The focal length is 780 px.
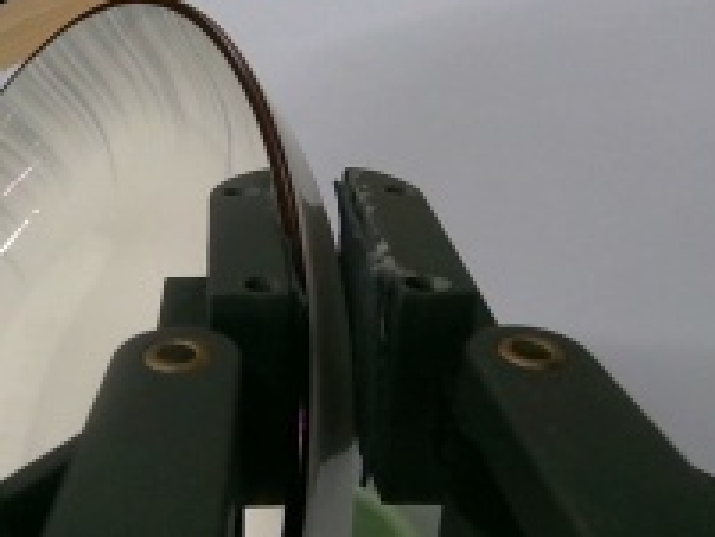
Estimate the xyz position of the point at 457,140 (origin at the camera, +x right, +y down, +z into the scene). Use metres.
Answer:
(0.029, -0.039, 0.239)

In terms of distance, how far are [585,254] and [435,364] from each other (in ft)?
0.41

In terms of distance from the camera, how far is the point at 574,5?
23.3 cm

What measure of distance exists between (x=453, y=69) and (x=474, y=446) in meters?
0.19

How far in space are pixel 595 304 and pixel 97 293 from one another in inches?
4.63

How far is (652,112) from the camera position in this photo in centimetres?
20.5

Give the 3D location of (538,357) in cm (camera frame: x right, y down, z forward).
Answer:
(1.7, 0.9, 7.8)

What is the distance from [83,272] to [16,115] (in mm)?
43

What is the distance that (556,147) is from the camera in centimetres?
21.7

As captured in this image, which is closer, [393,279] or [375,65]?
[393,279]

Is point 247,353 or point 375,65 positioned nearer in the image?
point 247,353

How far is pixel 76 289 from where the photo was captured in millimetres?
181

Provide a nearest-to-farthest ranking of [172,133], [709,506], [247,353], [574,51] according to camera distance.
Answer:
[709,506] < [247,353] < [172,133] < [574,51]

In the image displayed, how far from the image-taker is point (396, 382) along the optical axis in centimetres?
8.4

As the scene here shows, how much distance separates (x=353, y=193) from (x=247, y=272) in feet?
0.10

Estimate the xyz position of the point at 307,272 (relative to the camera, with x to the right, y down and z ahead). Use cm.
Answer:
(-0.6, 0.0, 9.0)

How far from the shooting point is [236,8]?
1.129 ft

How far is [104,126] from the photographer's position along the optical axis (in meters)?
0.17

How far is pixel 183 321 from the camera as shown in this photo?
85 millimetres

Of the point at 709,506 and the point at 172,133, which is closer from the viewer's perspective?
the point at 709,506

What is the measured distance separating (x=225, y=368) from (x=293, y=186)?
0.116ft

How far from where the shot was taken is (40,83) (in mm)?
178

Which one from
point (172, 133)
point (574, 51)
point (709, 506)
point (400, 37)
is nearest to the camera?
point (709, 506)
